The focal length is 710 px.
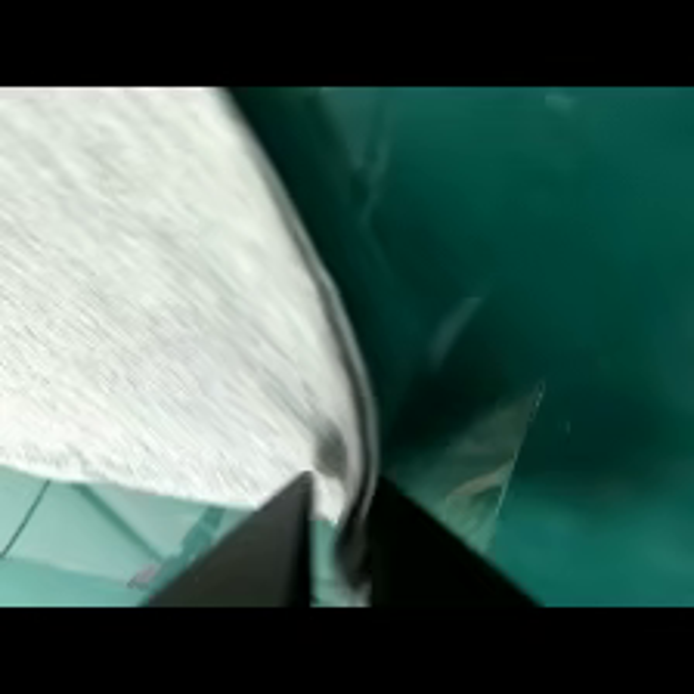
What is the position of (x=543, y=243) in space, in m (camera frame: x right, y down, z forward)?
(0.038, -0.022, 0.111)

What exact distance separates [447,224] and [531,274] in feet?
0.053

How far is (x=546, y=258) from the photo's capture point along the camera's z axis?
0.113 metres

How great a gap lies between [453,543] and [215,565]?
0.136 ft

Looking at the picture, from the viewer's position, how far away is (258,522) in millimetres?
135

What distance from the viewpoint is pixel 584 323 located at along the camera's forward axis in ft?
0.393

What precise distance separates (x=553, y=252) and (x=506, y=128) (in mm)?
22

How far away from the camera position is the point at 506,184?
0.348 feet

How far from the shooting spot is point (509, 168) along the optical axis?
0.341ft

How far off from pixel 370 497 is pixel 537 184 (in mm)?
73

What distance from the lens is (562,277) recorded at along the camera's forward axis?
0.115 meters

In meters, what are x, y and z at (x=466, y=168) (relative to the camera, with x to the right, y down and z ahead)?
(0.025, -0.032, 0.106)

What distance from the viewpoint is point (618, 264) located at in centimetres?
11.0

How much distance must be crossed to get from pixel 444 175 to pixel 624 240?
0.028m

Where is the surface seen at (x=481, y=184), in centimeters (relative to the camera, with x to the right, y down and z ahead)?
(2.7, -3.0, 10.7)

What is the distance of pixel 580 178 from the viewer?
4.00 inches

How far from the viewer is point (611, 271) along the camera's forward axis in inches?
4.36
